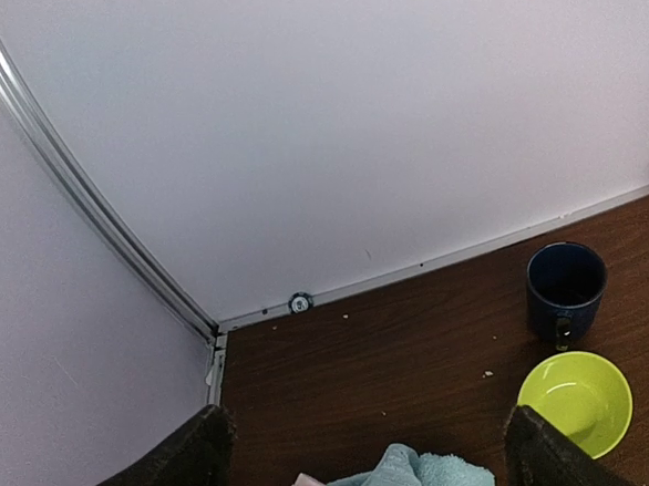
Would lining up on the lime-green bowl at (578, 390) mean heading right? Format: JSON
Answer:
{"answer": true}
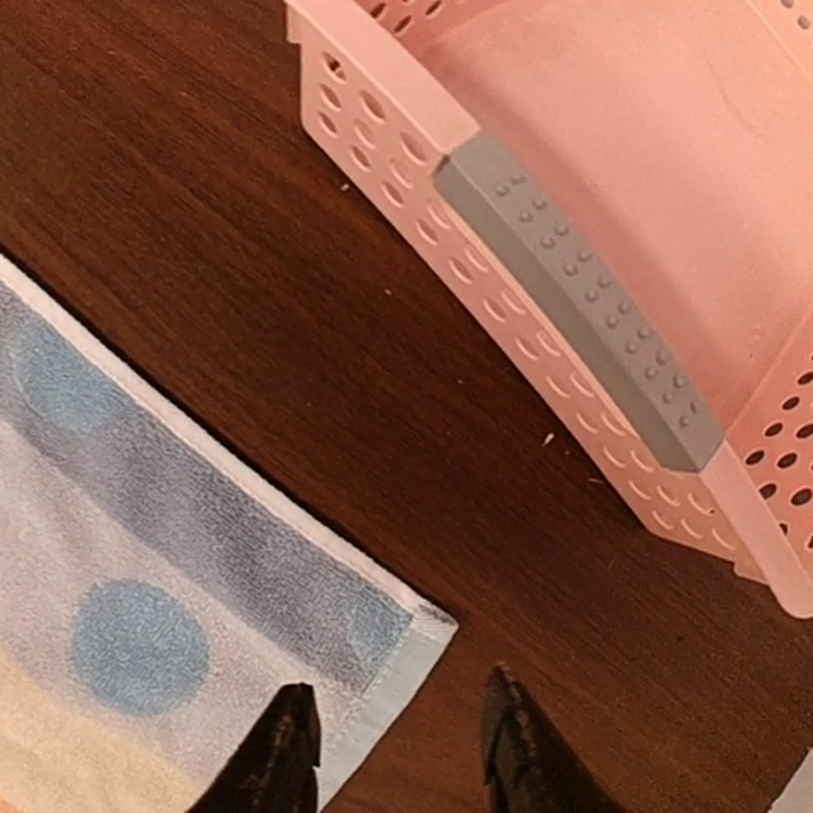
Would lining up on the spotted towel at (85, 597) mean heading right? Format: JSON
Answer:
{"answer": false}
